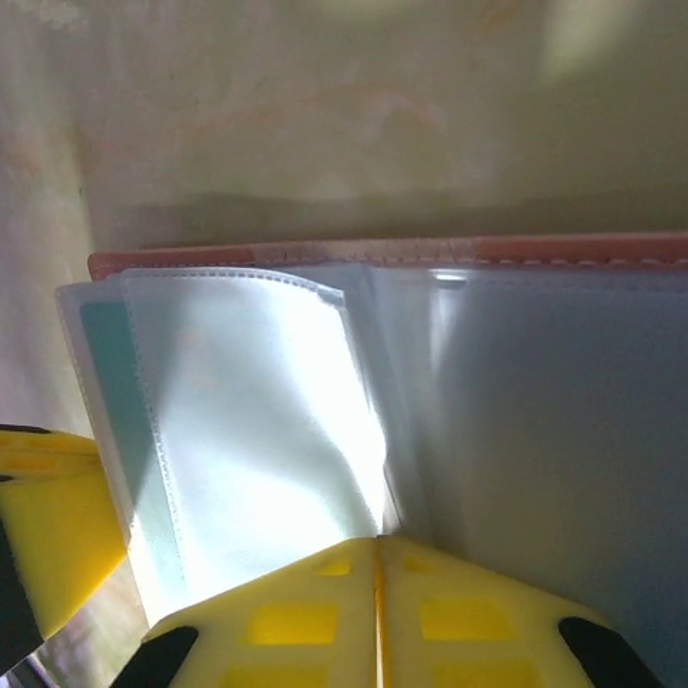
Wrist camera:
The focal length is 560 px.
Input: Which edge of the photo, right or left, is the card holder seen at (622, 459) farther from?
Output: left
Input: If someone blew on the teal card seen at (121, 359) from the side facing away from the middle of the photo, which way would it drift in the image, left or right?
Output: right
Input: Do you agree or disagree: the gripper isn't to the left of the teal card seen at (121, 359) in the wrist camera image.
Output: agree
